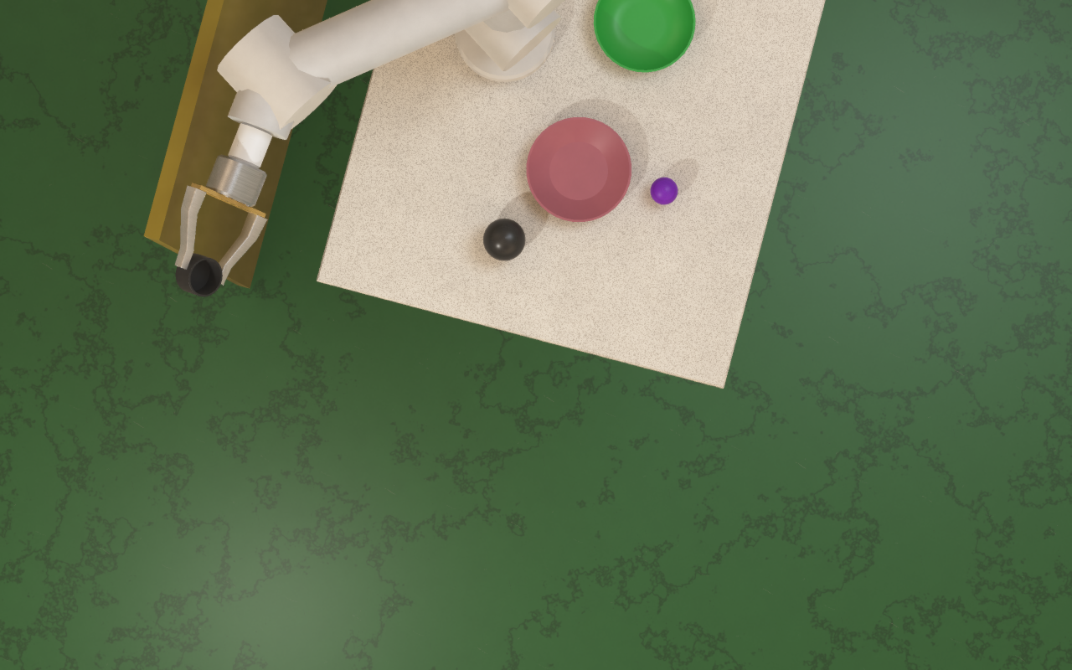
how far between the cap located at (200, 275) and the ball located at (663, 190)
A: 65 centimetres B: 33 centimetres C: 129 centimetres
=> A
How far are the bowl located at (644, 32) and the plate located at (579, 169) from each other?
A: 5 centimetres B: 10 centimetres C: 20 centimetres
=> C
Let me know the depth of the bowl located at (644, 32).
A: 1043 centimetres B: 390 centimetres C: 637 centimetres D: 238 centimetres
=> B
Estimate how far from the lens the ball located at (663, 190) is.
A: 235 centimetres B: 385 centimetres C: 143 centimetres D: 632 centimetres
=> B
The plate located at (579, 169) is less than 200 centimetres from camera, true?
A: Yes B: No
=> B
For the log: distance between the spot at (383, 265) and the spot at (612, 172)?
A: 157 centimetres B: 33 centimetres C: 15 centimetres D: 72 centimetres
=> B
Estimate the camera's range to the cap located at (200, 275).
A: 360 centimetres B: 50 centimetres C: 187 centimetres D: 97 centimetres
=> A
